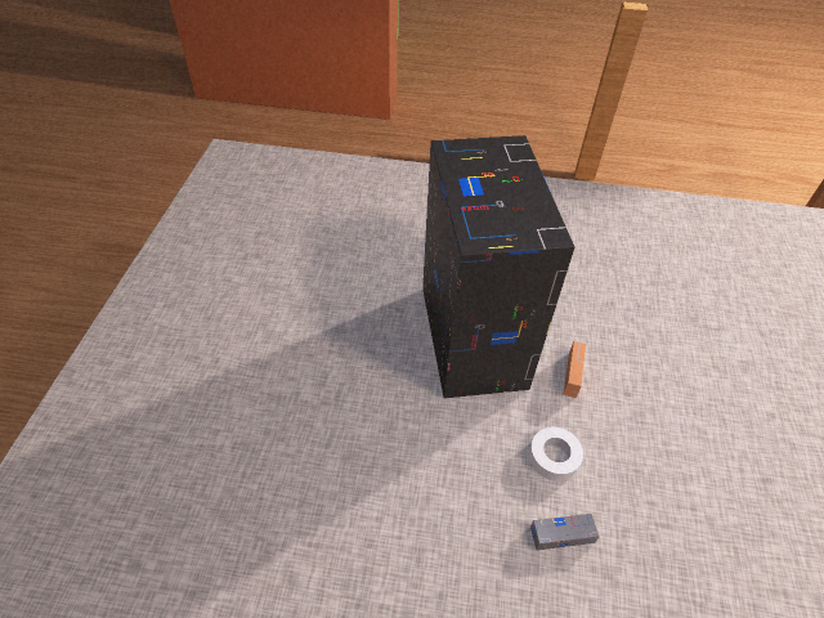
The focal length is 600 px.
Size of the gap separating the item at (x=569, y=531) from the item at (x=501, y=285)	173 millimeters
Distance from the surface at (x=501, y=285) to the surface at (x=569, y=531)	273 millimeters
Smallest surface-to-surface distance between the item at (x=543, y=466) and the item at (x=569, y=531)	48 millimeters
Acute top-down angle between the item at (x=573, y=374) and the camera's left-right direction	74 deg
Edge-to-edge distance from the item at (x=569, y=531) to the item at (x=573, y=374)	158 millimeters
